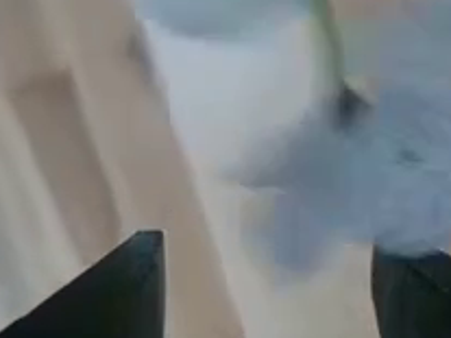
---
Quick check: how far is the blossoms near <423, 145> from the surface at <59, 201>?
18.3 cm
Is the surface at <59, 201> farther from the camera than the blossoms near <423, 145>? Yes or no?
yes
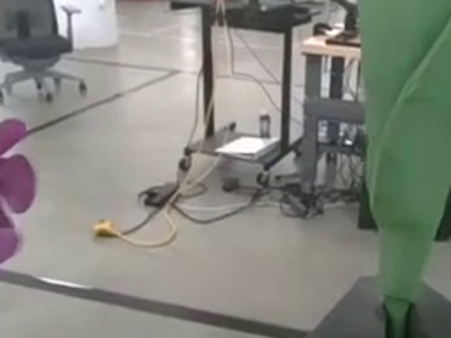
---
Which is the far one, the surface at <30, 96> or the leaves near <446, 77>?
the surface at <30, 96>
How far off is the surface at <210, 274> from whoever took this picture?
244.4 cm
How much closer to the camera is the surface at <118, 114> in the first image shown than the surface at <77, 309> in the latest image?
191.3 cm
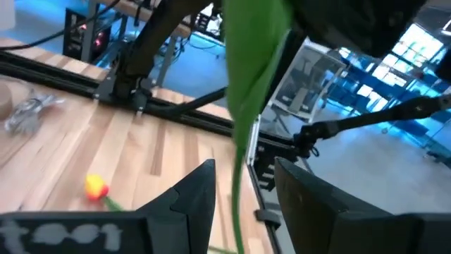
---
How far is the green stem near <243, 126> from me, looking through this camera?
9.5 cm
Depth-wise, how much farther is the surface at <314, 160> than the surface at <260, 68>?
261.8 cm
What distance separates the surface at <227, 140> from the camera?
70.4 cm
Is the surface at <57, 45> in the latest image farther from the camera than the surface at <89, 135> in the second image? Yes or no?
no
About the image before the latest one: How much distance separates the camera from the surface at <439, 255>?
252.5 cm
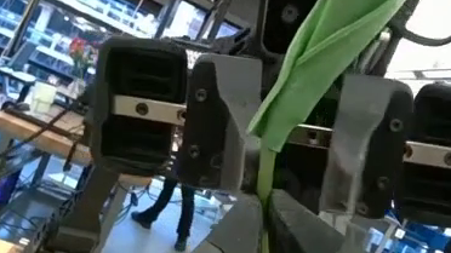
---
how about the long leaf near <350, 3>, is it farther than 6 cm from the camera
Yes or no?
yes
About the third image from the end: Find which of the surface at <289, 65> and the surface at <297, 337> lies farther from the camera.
the surface at <289, 65>
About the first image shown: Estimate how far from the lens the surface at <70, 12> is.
33.5 cm
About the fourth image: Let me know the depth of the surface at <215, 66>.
16.8 cm
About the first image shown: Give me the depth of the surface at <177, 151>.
34.2 cm
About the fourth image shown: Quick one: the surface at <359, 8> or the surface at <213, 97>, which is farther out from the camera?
the surface at <213, 97>
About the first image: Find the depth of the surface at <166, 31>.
32.6 cm
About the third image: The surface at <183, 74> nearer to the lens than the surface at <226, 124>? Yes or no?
no
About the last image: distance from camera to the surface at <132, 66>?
18.8 cm
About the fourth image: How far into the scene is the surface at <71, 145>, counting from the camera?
183.5 cm
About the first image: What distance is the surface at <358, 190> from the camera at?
32.6 cm
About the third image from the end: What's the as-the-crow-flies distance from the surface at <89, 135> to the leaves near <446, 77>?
412.2 cm
